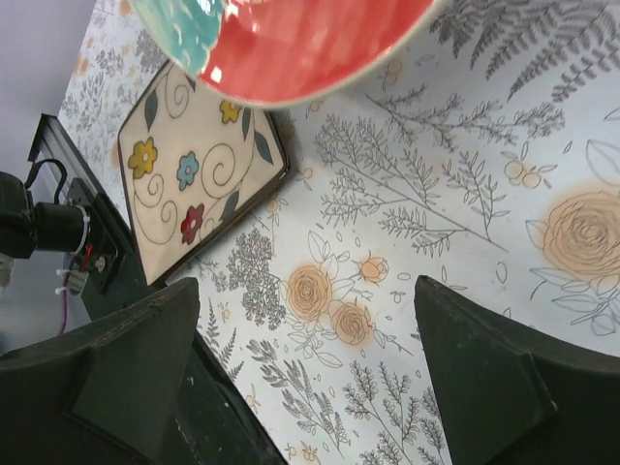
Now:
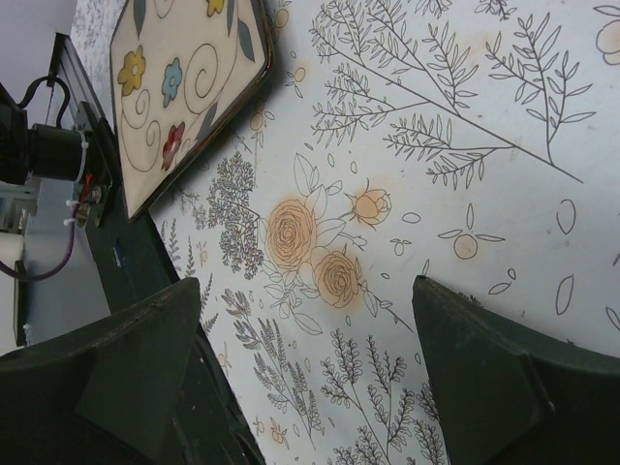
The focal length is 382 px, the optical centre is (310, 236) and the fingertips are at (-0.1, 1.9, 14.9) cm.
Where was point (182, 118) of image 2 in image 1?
[201, 201]
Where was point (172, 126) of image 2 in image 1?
[190, 206]
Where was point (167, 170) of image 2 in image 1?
[190, 244]
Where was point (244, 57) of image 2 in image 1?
[261, 159]
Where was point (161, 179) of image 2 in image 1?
[184, 252]
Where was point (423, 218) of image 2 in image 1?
[412, 276]
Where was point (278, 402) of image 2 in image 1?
[307, 427]
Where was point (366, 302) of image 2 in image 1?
[376, 338]
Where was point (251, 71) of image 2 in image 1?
[270, 170]
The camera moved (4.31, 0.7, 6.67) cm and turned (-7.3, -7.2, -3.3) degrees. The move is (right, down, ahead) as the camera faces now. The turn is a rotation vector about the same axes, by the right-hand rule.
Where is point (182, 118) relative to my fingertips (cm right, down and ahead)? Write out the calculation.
Match in image 1: (201, 201)
Lens distortion: small
Corrected for the turn = (201, 201) rotated by (7.3, 7.2, 3.3) degrees = (253, 148)
Shift in x = 253 - 182 = 71 px
Pixels from centre = 253 - 310 = -57 px
Depth = (focal length * move right - pixels from centre * move ahead) / shift = (382 * 4.31 - (-57) * 6.67) / 71 = (1646.42 - (-380.19)) / 71 = 2026.61 / 71 = 28.5 cm
Right of the camera = (x - centre x) * depth / focal length = (182 - 310) * 28.5 / 382 = -9.5 cm
Down from the camera = (y - centre y) * depth / focal length = (118 - 236) * 28.5 / 382 = -8.8 cm
From the fingertips = (right, down, depth) - fingertips = (-9.5, -8.8, 28.5) - (-0.1, 1.9, 14.9) = (-9.4, -10.7, 13.6) cm
If I closed now, would that point be between the fingertips? no
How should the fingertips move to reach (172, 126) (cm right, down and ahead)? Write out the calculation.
Match in image 1: (190, 206)
Lens distortion: small
Corrected for the turn = (190, 206) rotated by (7.3, 7.2, 3.3) degrees = (243, 152)
Shift in x = 243 - 172 = 71 px
Pixels from centre = 243 - 310 = -67 px
Depth = (focal length * move right - pixels from centre * move ahead) / shift = (382 * 4.31 - (-67) * 6.67) / 71 = (1646.42 - (-446.89)) / 71 = 2093.31 / 71 = 29.5 cm
Right of the camera = (x - centre x) * depth / focal length = (172 - 310) * 29.5 / 382 = -10.7 cm
Down from the camera = (y - centre y) * depth / focal length = (126 - 236) * 29.5 / 382 = -8.5 cm
From the fingertips = (right, down, depth) - fingertips = (-10.7, -8.5, 29.5) - (-0.1, 1.9, 14.9) = (-10.6, -10.4, 14.6) cm
If I closed now, would that point be between the fingertips? no
